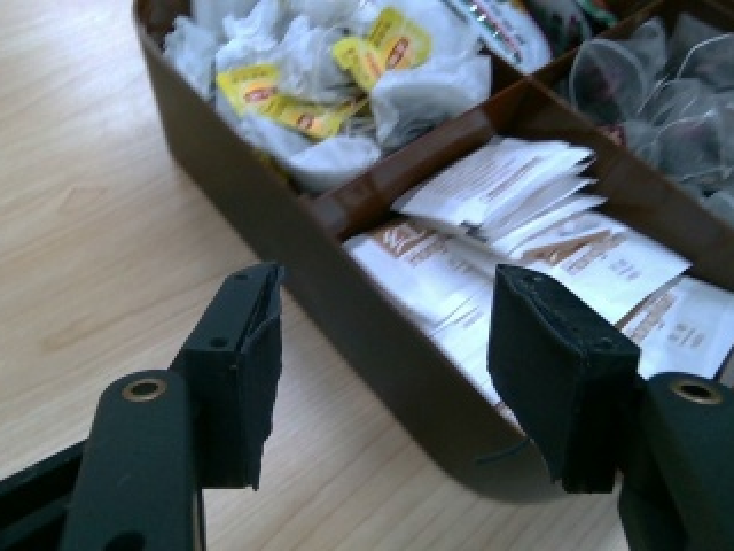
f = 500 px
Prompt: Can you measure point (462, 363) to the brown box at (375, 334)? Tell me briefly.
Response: roughly 3.5 cm

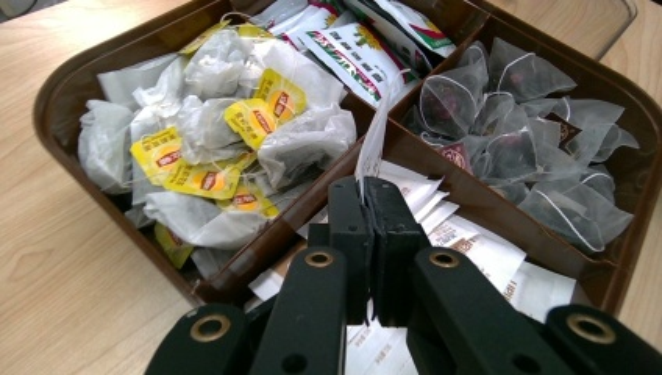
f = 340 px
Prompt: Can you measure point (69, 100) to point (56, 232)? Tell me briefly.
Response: roughly 7.2 cm

